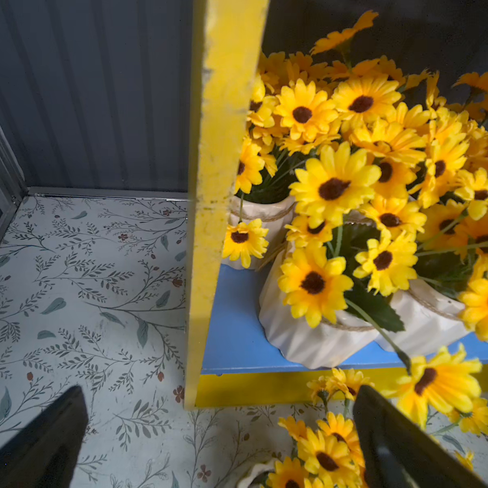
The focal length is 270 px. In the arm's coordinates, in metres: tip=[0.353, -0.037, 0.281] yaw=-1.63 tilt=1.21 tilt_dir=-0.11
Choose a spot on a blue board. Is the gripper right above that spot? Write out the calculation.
Blue board: pixel (238, 349)
Spot straight below the gripper: (189, 473)
Gap right in the image ≈ 0.032 m
Gap up in the image ≈ 0.067 m
Image right, in the arm's axes = (cos(yaw), sin(yaw)) = (cos(-1.63), sin(-1.63)) = (-0.059, -0.998)
Image up, in the arm's axes = (-sin(yaw), cos(yaw)) = (0.998, -0.059)
Move = gap right × image right + gap up × image up = 0.032 × (-0.059, -0.998) + 0.067 × (0.998, -0.059) = (0.065, -0.036) m
Goal = tip + move = (0.353, -0.037) + (0.065, -0.036) = (0.418, -0.073) m
Length of the move = √(0.065² + (-0.036)²) = 0.074 m
Lined up (within 0.02 m)? 0.074 ≥ 0.02, so no
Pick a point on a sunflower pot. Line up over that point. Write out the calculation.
Sunflower pot: pixel (277, 214)
Spot straight below the gripper: (189, 473)
Gap right in the image ≈ 0.057 m
Gap up in the image ≈ 0.150 m
Image right, in the arm's axes = (cos(yaw), sin(yaw)) = (cos(-1.63), sin(-1.63)) = (-0.059, -0.998)
Image up, in the arm's axes = (-sin(yaw), cos(yaw)) = (0.998, -0.059)
Move = gap right × image right + gap up × image up = 0.057 × (-0.059, -0.998) + 0.150 × (0.998, -0.059) = (0.146, -0.066) m
Goal = tip + move = (0.353, -0.037) + (0.146, -0.066) = (0.499, -0.103) m
Length of the move = √(0.146² + (-0.066)²) = 0.160 m
Lined up before the move (within 0.02 m)? 0.160 ≥ 0.02, so no
